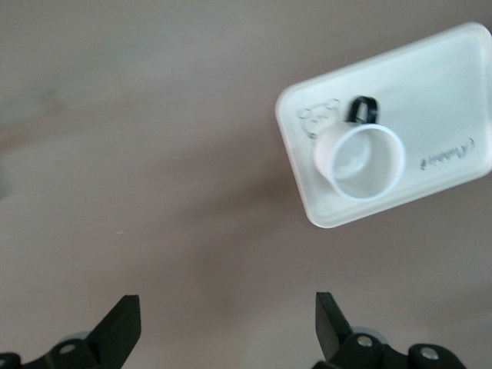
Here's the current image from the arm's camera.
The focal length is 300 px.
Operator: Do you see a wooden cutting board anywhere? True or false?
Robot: False.
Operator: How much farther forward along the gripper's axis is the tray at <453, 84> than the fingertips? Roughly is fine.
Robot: 27 cm along the approach axis.
